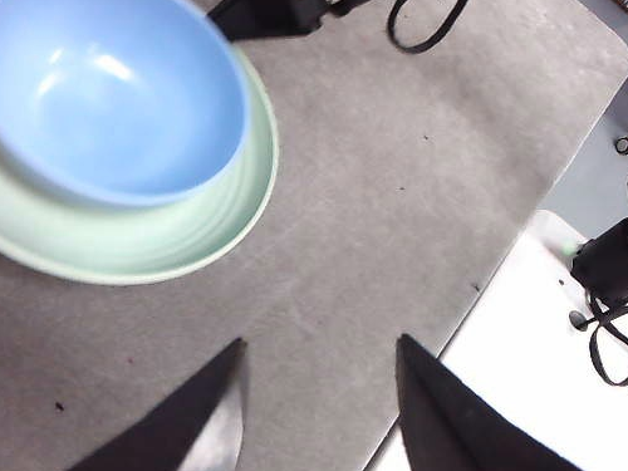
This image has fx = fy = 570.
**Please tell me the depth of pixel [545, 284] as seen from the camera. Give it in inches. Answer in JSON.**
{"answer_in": 19.9}

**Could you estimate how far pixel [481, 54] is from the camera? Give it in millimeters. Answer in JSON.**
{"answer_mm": 682}

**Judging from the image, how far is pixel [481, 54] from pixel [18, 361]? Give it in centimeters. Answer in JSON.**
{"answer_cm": 59.1}

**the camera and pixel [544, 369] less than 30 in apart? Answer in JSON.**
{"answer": true}

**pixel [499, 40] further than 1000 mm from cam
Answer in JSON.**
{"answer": false}

